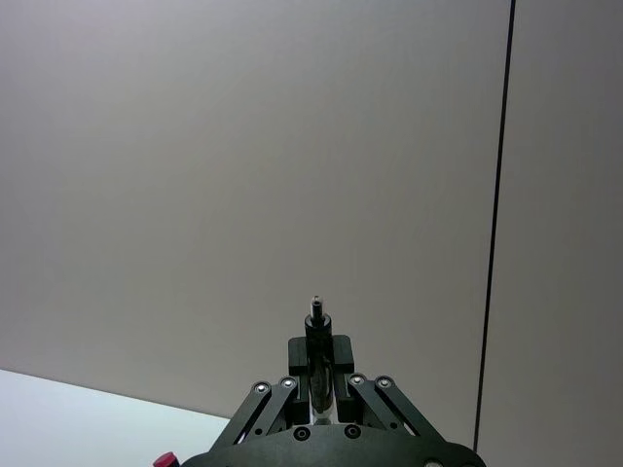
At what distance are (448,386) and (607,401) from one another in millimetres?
152

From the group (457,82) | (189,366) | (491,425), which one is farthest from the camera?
(189,366)

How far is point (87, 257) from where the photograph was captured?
56.6cm

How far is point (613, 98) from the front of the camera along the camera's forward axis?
1.128 ft

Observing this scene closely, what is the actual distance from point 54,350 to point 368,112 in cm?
61.0

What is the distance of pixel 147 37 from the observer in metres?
0.481

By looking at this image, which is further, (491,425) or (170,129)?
(170,129)

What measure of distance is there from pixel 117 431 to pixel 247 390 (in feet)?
0.576

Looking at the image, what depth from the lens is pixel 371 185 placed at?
16.84 inches

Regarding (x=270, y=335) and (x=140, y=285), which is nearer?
(x=270, y=335)

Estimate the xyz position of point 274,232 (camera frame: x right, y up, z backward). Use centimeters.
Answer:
(-4.2, 0.2, -47.2)

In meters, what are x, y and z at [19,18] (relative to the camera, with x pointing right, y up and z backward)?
(-0.403, 0.300, -0.532)

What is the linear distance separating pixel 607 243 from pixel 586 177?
0.067 metres

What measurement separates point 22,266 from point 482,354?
2.233ft

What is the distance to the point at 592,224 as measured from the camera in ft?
1.197

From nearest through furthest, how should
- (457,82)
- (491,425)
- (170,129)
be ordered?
(457,82), (491,425), (170,129)

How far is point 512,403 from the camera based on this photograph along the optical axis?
0.416m

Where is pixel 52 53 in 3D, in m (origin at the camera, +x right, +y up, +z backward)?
(-0.356, 0.251, -0.526)

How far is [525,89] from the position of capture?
1.199 ft

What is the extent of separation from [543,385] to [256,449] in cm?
41.2

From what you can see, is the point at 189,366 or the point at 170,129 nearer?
the point at 170,129

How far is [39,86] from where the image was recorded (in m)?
0.541

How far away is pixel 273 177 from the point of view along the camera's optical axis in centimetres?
46.2
